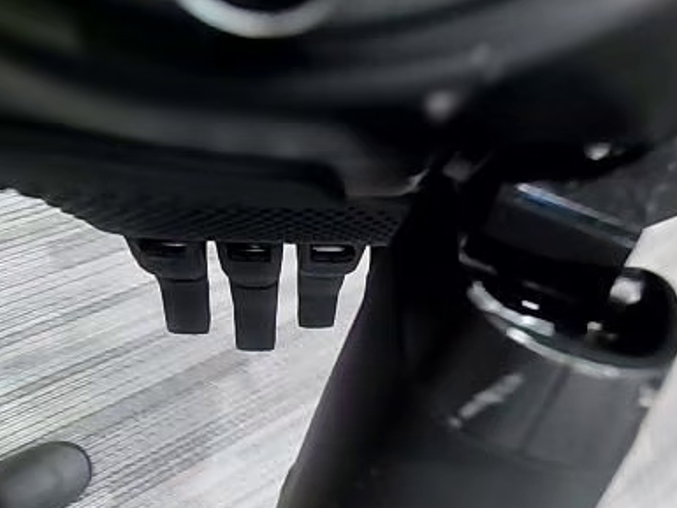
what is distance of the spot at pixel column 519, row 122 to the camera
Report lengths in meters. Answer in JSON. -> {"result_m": 0.059}
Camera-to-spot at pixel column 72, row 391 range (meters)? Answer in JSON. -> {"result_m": 0.517}
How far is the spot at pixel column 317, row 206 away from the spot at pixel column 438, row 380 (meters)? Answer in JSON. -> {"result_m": 0.030}
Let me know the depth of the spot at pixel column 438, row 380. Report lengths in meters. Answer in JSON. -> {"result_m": 0.064}
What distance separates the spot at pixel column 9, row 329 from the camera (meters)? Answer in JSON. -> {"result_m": 0.514}
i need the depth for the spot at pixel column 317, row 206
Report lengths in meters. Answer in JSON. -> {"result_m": 0.079}
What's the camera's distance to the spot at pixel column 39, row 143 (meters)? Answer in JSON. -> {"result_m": 0.064}
